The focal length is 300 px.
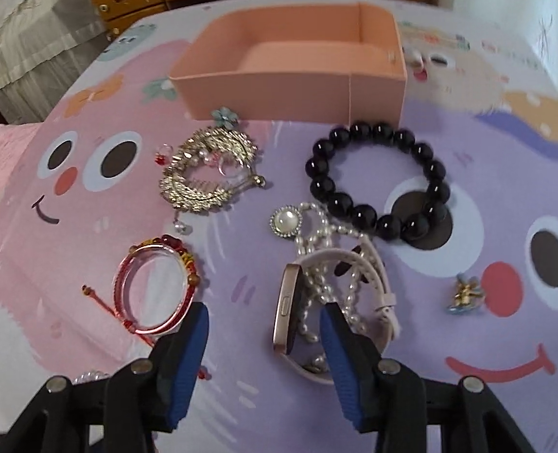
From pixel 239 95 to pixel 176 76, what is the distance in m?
0.060

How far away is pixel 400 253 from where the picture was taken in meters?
0.160

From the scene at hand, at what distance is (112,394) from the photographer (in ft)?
0.190

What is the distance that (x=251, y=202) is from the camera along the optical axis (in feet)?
0.626

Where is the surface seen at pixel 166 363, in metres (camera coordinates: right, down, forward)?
(-0.032, 0.040, 0.076)

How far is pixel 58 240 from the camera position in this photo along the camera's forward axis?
20.9 centimetres

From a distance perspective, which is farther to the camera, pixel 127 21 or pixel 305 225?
pixel 127 21

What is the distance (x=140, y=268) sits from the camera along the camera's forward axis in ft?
0.599

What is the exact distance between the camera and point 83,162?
9.80 inches

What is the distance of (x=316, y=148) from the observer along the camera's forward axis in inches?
7.40

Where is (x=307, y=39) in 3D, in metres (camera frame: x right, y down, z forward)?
(0.032, -0.194, 0.264)

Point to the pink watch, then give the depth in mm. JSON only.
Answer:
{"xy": [288, 309], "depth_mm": 132}

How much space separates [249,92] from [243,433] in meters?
0.217

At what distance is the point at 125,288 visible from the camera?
17.8cm

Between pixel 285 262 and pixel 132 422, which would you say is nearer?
pixel 132 422

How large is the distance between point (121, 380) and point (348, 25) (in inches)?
12.52

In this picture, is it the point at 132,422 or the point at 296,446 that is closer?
the point at 132,422

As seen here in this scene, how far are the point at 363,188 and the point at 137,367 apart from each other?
0.158 meters
